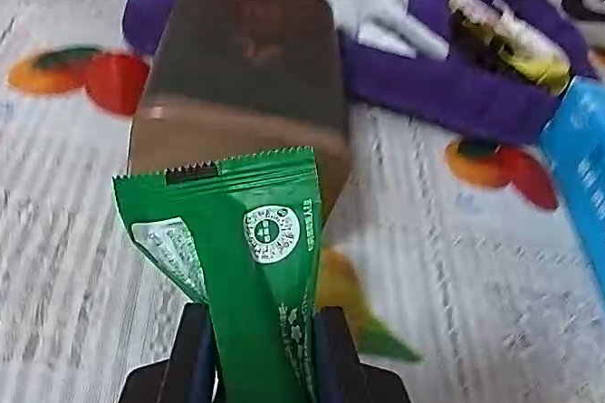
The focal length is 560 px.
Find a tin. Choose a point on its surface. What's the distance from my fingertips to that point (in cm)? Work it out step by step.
Where the fingertips would meet: at (261, 325), depth ≈ 13.1 cm
Tin: at (244, 87), depth ≈ 20.4 cm
Forward = object depth - fingertip depth = 20.4 - 13.1 = 7.3 cm
Right of the fingertips ≈ -0.7 cm
Down from the fingertips ≈ -6.9 cm
Total distance = sqrt(forward^2 + right^2 + down^2) = sqrt(7.3^2 + (-0.7)^2 + (-6.9)^2) = 10.1 cm
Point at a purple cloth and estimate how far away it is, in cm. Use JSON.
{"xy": [451, 87], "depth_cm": 30.9}
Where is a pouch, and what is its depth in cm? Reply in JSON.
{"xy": [272, 366], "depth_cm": 10.7}
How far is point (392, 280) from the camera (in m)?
0.240
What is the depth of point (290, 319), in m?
0.118
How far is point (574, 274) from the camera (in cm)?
27.1
